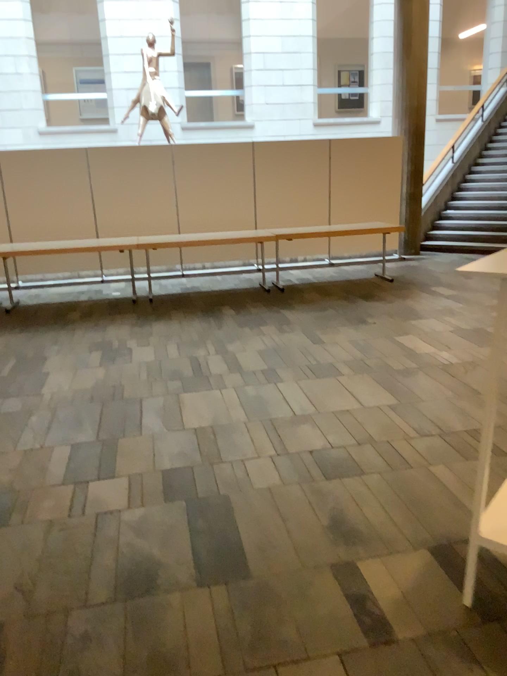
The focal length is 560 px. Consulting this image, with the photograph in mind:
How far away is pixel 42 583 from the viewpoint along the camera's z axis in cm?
215

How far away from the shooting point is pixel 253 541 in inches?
92.5

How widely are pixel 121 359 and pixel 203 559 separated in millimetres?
2761

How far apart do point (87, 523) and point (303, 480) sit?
1040 mm

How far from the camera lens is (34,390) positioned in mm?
4133

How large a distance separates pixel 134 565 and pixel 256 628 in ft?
1.95

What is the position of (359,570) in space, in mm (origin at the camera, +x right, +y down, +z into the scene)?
(400, 896, 2145)

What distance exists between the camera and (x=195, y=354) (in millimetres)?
4840

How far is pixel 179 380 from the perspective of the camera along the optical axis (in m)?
4.24

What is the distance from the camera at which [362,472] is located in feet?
9.31

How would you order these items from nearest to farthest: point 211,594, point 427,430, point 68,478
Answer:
1. point 211,594
2. point 68,478
3. point 427,430

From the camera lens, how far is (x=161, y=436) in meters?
3.34

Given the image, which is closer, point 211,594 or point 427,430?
point 211,594

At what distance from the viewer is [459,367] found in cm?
427

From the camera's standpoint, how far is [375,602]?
1.98 m

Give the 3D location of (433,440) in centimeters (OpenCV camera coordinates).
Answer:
(100, 59, 314)

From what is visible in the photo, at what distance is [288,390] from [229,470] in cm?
115

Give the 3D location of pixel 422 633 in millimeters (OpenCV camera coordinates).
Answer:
(552, 979, 1844)

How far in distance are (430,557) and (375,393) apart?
5.59ft

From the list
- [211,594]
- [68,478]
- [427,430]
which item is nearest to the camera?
[211,594]

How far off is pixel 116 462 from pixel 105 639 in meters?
1.24
